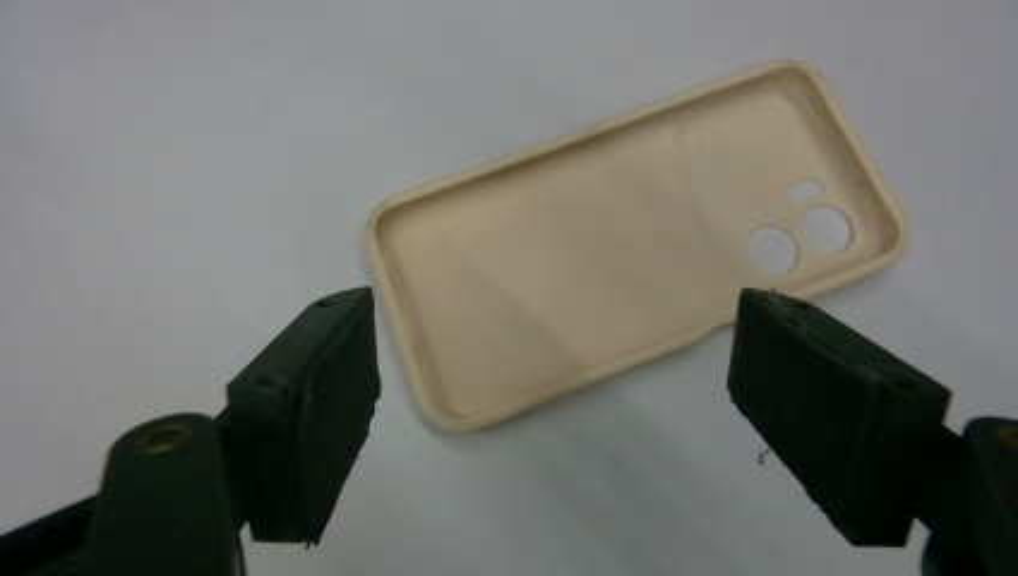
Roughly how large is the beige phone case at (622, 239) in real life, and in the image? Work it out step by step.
Physical size ≈ 17.1 cm
Endpoints: (395, 330), (861, 144)
Size in the image = √((861 - 395)² + (330 - 144)²) = 502 px
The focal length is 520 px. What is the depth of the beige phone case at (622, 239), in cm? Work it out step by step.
Distance from the camera = focal length · physical size / size in the image = 520 · 17.1 / 502 = 17.7 cm
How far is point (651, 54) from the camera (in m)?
0.195
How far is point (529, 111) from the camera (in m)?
0.190
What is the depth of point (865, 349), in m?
0.074
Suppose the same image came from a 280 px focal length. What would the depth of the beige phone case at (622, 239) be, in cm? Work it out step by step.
Distance from the camera = focal length · physical size / size in the image = 280 · 17.1 / 502 = 9.5 cm
